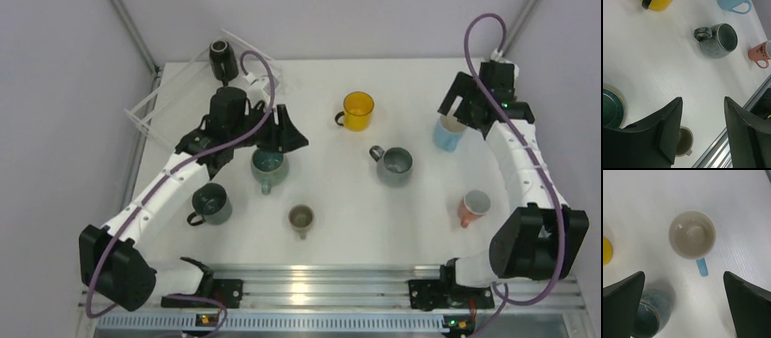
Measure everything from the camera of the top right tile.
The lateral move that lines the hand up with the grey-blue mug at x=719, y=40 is 4.6 centimetres to the right.
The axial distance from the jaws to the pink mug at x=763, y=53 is 32.7 centimetres.
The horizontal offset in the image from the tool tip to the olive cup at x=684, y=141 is 4.5 centimetres to the left.
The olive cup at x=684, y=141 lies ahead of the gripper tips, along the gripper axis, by 2.9 centimetres.
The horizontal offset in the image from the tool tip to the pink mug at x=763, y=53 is 22.1 centimetres to the right.
